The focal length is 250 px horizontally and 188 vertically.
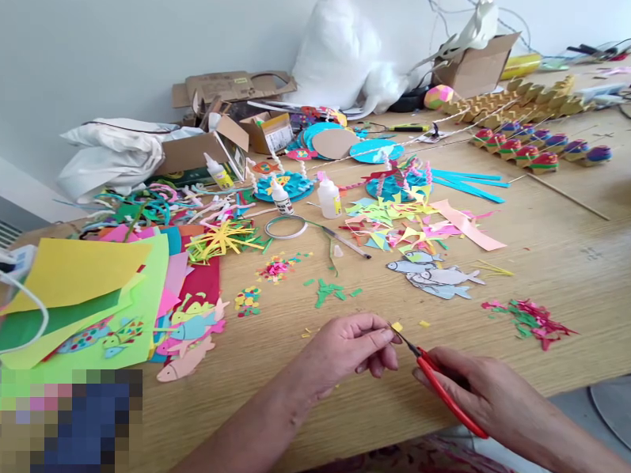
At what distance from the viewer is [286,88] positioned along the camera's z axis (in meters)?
0.802

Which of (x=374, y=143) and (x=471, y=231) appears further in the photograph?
(x=374, y=143)

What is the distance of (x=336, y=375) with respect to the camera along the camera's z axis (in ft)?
0.698

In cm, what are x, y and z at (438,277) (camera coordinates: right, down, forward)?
(18.2, 8.0, 36.7)

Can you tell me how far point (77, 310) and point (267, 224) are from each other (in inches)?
14.58

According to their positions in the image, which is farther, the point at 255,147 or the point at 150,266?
the point at 255,147

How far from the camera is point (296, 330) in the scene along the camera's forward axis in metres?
0.343

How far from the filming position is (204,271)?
0.454 m

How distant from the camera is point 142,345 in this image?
1.189 ft

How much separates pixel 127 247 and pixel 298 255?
0.363 meters

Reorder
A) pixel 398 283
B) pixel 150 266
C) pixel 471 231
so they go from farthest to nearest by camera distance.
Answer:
pixel 150 266
pixel 471 231
pixel 398 283

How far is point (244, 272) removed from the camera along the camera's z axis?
17.36 inches

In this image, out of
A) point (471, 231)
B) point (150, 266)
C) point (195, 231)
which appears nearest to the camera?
point (471, 231)

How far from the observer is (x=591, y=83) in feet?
2.720

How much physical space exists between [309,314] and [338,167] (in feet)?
1.692

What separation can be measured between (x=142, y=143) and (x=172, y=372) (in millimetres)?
572

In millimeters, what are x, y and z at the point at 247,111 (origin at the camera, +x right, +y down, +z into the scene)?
(-245, -599, 877)

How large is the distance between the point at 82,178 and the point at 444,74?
1.190 metres

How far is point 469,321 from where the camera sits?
1.040ft

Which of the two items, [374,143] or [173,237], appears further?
[374,143]

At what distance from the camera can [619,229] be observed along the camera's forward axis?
0.390m

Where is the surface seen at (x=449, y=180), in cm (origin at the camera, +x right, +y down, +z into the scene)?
(30.2, -16.8, 55.2)

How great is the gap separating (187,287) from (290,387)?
30.2 cm
